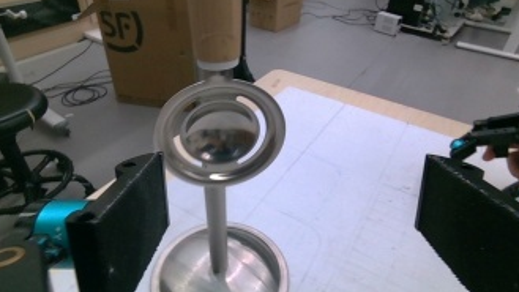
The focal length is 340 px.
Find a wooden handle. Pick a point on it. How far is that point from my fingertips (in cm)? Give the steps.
Where the fingertips would meet: at (288, 179), depth ≈ 11.4 cm
Wooden handle: at (224, 33), depth ≈ 14.9 cm
Ahead = object depth − fingertip depth = 14.9 − 11.4 = 3.5 cm
Right of the fingertips ≈ -2.5 cm
Down from the fingertips ≈ -6.1 cm
Straight-line distance = √(ahead² + right² + down²) = √(3.5² + (-2.5)² + (-6.1)²) = 7.5 cm
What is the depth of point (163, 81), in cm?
173.2
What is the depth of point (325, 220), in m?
0.445
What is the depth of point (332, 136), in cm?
59.9
